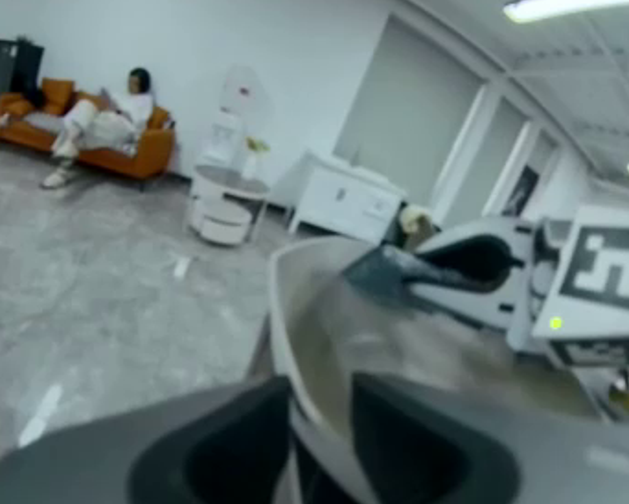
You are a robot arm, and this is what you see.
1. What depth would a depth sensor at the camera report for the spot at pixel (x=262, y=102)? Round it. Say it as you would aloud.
eight feet
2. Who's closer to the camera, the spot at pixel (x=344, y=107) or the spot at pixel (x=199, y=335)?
the spot at pixel (x=199, y=335)
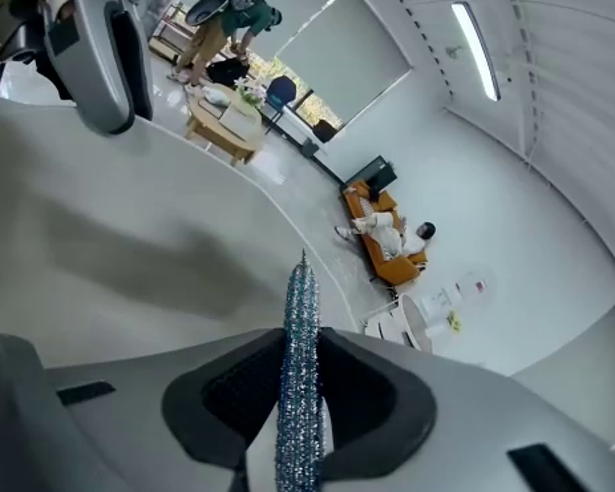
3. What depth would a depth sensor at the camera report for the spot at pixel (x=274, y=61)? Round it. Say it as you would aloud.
seven feet
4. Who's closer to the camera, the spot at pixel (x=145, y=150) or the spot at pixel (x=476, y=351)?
the spot at pixel (x=145, y=150)
